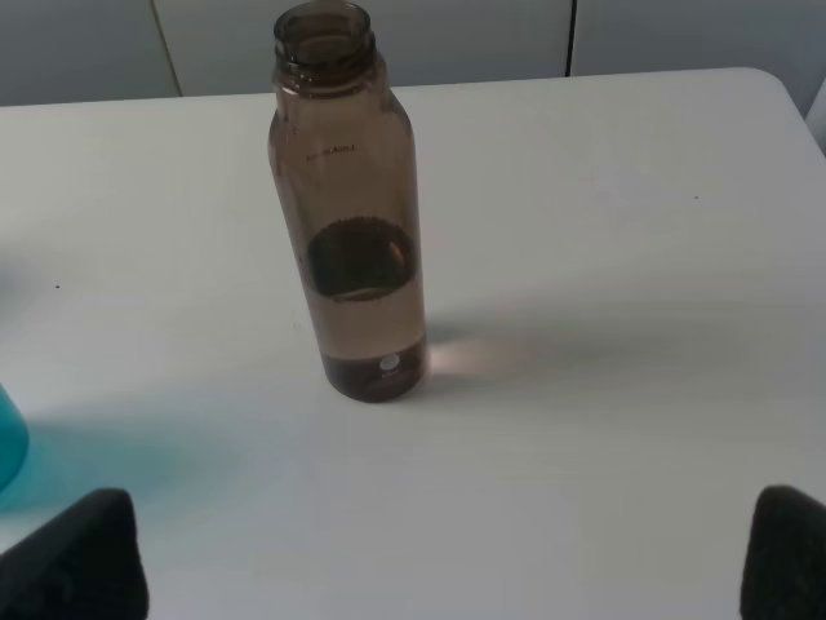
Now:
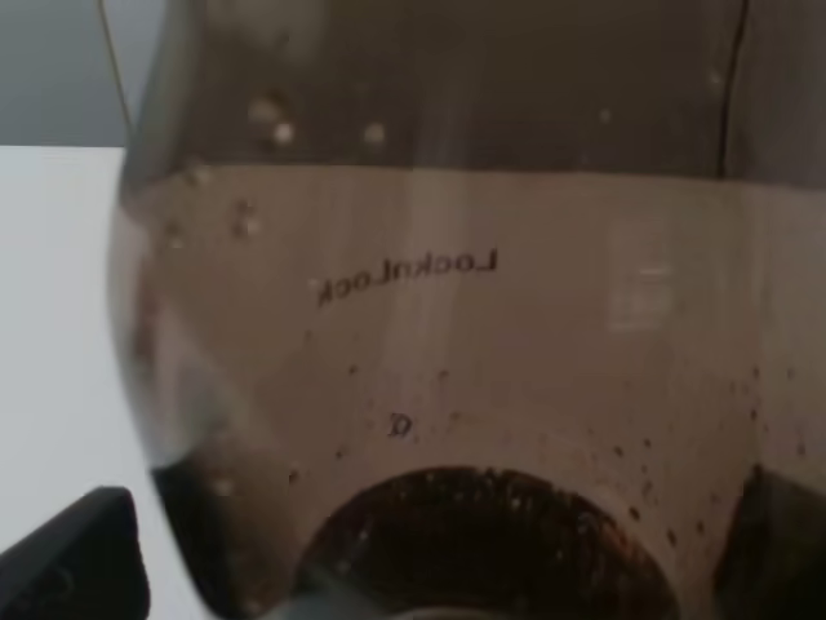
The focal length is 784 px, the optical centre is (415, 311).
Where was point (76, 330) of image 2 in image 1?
[173, 186]
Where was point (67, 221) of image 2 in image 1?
[151, 130]
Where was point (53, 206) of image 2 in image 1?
[140, 122]
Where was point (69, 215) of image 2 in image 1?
[150, 126]
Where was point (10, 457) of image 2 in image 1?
[159, 243]
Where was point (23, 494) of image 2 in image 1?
[170, 256]
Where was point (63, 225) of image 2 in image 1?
[149, 132]
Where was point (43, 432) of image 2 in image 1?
[171, 232]
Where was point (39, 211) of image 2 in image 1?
[133, 125]
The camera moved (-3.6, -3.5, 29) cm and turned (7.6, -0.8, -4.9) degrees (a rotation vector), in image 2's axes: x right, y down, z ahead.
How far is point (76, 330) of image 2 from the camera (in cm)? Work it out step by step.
Match in image 1: (173, 186)
Lens distortion: small
Corrected for the turn = (173, 186) rotated by (-7.6, 0.8, 4.9) degrees = (195, 272)
Parallax in x = 195 - 76 = 119 px
Pixels from centre = 195 - 415 = -220 px
Depth = (focal length * move right - pixels from centre * move ahead) / parallax = (784 * (-3.6) - (-220) * 29) / 119 = (-2822.4 - (-6380)) / 119 = 3557.6 / 119 = 29.9 cm
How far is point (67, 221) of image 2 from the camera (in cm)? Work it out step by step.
Match in image 1: (151, 130)
Lens distortion: small
Corrected for the turn = (151, 130) rotated by (-7.6, 0.8, 4.9) degrees = (181, 217)
Parallax in x = 181 - 67 = 114 px
Pixels from centre = 181 - 415 = -234 px
Depth = (focal length * move right - pixels from centre * move ahead) / parallax = (784 * (-3.6) - (-234) * 29) / 114 = (-2822.4 - (-6786)) / 114 = 3963.6 / 114 = 34.8 cm
